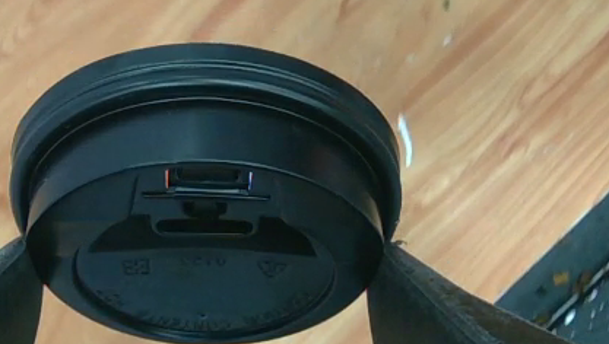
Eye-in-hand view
Which of the black plastic lid at (205,184) and the point at (127,35) is at the front, depth-wise?

the black plastic lid at (205,184)

Give me the depth of the point at (342,217). Answer in centimeters.

12.0 cm

camera distance: the point at (88,18) less than the point at (10,331)?

no

For this image, is the camera closer to the point at (536,59) or not, when compared with the point at (438,293)?

no

If I'm looking through this camera, how far away is the point at (418,252) in centimeters?

42.2 cm

Please compute the straight-line distance between the point at (10,331) and the point at (536,59). Answer in centimeters.

39.2 cm

Roughly how far is the black plastic lid at (205,184) from the point at (438,293) in the actual scene in centimeters?

4.4 cm

